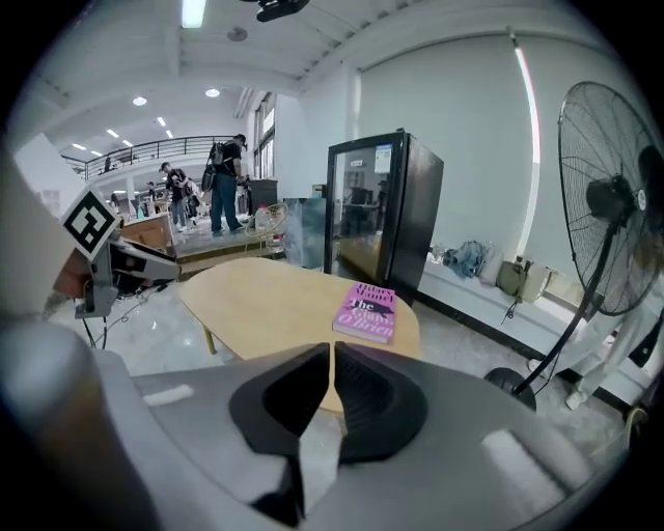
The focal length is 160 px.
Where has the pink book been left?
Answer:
The pink book is on the light wooden table.
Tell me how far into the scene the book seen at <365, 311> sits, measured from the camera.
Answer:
0.459 m.
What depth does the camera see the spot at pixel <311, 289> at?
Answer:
0.617 m.
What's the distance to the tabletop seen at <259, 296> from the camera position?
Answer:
0.557 m.
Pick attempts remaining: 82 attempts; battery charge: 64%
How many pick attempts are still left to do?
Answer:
82 attempts
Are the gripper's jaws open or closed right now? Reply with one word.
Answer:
Closed
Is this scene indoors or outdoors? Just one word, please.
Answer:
Indoors
